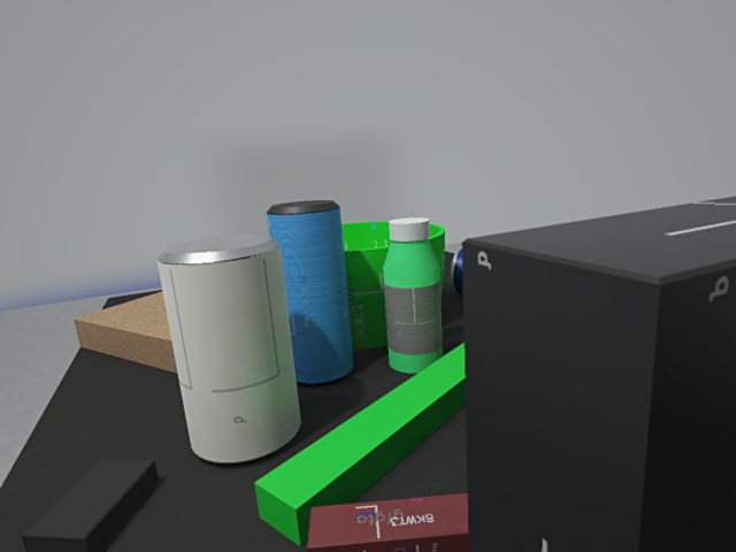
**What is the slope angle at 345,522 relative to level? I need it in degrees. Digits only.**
0

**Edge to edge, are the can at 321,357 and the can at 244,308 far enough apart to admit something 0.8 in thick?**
yes

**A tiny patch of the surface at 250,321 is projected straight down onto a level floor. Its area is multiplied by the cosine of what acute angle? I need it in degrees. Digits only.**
90

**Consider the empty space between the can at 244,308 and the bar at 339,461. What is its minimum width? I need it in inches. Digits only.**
1.2

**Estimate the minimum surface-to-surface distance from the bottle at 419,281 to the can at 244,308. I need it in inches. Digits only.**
3.6

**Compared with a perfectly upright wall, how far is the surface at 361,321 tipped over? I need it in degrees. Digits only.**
8

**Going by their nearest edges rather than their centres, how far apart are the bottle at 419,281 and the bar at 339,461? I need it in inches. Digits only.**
0.6

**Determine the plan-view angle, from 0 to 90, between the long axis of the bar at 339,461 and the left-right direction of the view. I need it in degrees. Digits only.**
50

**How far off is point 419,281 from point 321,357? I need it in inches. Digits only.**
3.5

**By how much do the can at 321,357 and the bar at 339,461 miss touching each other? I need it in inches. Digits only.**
2.4

